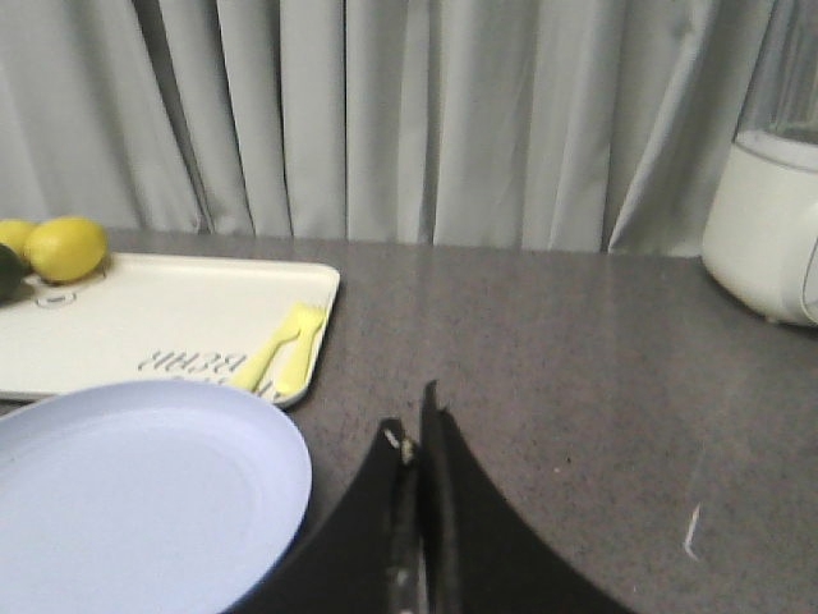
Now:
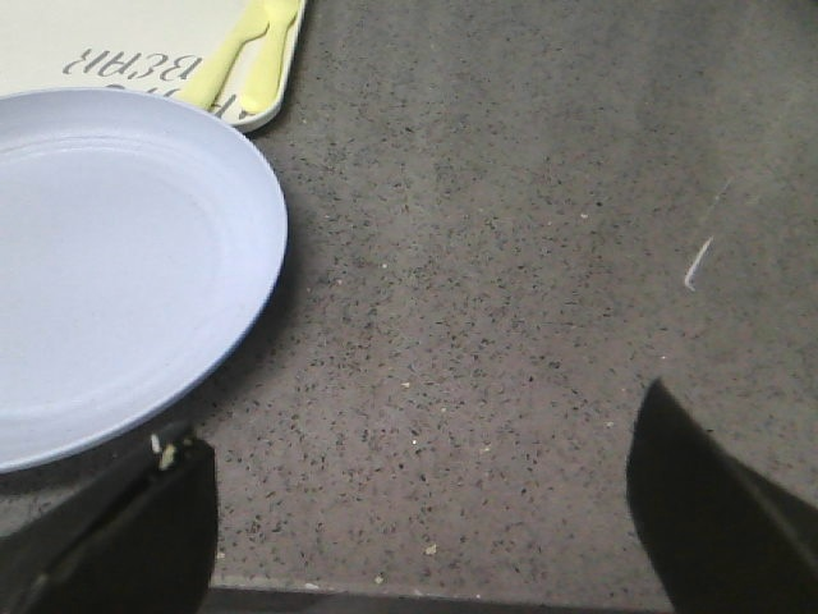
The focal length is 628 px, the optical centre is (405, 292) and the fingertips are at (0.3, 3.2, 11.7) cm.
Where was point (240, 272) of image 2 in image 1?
[270, 519]
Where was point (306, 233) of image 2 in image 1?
[325, 487]
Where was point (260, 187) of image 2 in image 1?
[290, 450]
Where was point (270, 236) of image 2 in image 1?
[297, 488]
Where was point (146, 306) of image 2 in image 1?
[189, 550]
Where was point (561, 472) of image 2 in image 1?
out of view
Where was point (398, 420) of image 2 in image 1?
out of view
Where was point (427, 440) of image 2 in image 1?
out of view
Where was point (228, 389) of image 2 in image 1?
out of view
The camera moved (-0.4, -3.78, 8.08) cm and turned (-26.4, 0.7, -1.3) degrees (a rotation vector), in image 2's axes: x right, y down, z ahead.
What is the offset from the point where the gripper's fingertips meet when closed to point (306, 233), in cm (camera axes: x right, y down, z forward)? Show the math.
In image 1: (325, 487)
Lens distortion: small
With the camera's turn undone = (325, 487) rotated by (26.4, -0.7, 1.3) degrees = (319, 189)
Shift in y = 189 - 233 = -44 px
Pixels from centre = 189 - 292 = -103 px
Depth = (focal length * move down - pixels from centre * move ahead) / shift = (628 * (-3.78) - (-103) * 8.08) / (-44) = (-2373.84 - (-832.24)) / (-44) = -1541.6 / (-44) = 35.0 cm
Right of the camera = (x - centre x) * depth / focal length = (306 - 405) * 35.0 / 628 = -5.5 cm
Down from the camera = (y - centre y) * depth / focal length = (233 - 292) * 35.0 / 628 = -3.3 cm
From the fingertips = (right, down, depth) - fingertips = (-5.5, -3.3, 35.0) - (0.3, 3.2, 11.7) = (-5.8, -6.5, 23.3) cm
Is that point where the fingertips would close? no
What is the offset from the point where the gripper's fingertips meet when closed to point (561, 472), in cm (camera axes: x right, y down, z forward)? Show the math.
In image 1: out of view, so can't triangulate
Estimated depth ~ 26.6 cm
Right of the camera = (x - centre x) * depth / focal length = (561 - 405) * 26.6 / 628 = 6.6 cm
Down from the camera = (y - centre y) * depth / focal length = (472 - 292) * 26.6 / 628 = 7.6 cm
From the fingertips = (right, down, depth) - fingertips = (6.6, 7.6, 26.6) - (0.3, 3.2, 11.7) = (6.3, 4.4, 14.9) cm
Is that point where the fingertips would close? no
